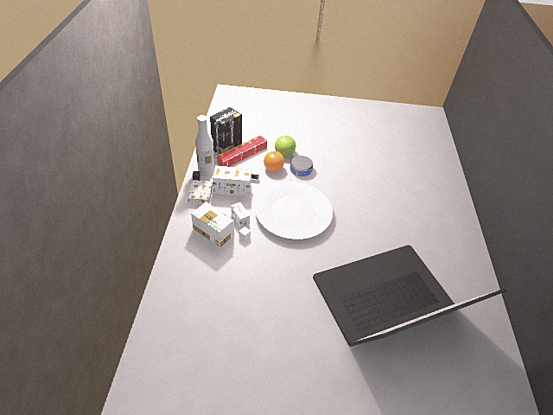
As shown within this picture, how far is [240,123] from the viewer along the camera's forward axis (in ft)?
5.119

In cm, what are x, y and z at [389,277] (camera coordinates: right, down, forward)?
(33.5, 20.9, 125.8)

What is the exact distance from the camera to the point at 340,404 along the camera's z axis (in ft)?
3.334

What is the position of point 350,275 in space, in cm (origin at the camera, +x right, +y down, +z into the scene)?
(21.9, 20.1, 125.6)

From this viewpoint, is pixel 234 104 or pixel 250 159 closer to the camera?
pixel 250 159

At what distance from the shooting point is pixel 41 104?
3.519 feet

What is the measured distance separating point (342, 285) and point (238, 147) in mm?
668

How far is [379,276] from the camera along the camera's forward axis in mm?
1260

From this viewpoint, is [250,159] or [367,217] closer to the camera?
[367,217]

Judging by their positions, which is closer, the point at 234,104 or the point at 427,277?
the point at 427,277

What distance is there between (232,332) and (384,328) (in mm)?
406

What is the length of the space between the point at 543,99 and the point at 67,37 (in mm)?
1308

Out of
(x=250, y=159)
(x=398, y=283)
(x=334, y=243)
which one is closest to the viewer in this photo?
(x=398, y=283)

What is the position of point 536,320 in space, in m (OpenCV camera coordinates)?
(0.660, 0.287, 1.079)

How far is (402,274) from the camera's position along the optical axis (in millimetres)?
1270

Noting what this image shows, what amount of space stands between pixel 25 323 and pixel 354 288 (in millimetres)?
893

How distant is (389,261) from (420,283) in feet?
0.358

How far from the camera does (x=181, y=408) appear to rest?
98.8 centimetres

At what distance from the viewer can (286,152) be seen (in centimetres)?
158.2

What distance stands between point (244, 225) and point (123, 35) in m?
0.818

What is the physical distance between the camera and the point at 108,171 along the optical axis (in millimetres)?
1517

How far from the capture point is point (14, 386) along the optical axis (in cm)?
108.9

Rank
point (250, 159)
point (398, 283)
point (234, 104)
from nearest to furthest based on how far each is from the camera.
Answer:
point (398, 283), point (250, 159), point (234, 104)
